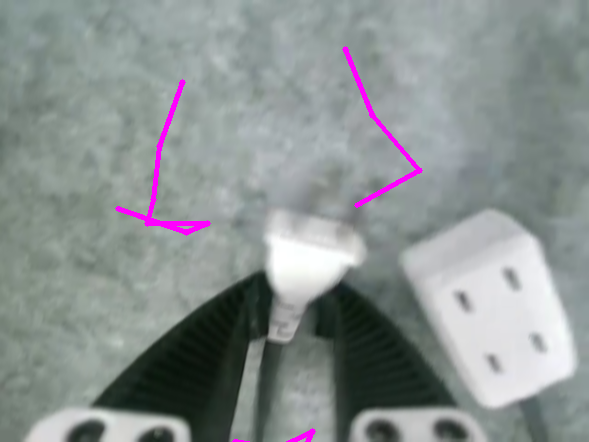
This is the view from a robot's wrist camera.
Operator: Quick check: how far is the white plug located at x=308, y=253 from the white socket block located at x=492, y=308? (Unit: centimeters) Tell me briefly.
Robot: It comes to 4.6 centimetres.
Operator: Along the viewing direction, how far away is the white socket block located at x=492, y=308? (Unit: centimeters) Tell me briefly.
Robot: The white socket block located at x=492, y=308 sits about 10.1 centimetres away.
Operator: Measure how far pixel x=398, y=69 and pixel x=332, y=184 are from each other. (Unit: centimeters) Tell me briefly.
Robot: ~3.2 centimetres
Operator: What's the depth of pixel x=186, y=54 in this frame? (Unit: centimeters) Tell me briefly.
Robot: It's roughly 9.5 centimetres from the lens.
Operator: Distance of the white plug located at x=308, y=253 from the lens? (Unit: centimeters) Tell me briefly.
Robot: Somewhere near 10.3 centimetres.
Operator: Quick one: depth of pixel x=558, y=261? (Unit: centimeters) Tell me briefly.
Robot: Estimated at 11.9 centimetres.
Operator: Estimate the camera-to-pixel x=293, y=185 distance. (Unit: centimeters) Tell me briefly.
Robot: 10.8 centimetres.
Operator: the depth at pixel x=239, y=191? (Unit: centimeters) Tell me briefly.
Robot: 10.8 centimetres, roughly.
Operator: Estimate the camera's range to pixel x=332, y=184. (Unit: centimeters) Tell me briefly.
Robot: I'd estimate 10.8 centimetres.
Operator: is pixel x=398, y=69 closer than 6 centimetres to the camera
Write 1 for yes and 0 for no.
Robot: 0
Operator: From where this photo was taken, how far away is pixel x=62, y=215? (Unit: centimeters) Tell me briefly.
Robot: It's roughly 11.0 centimetres from the lens.
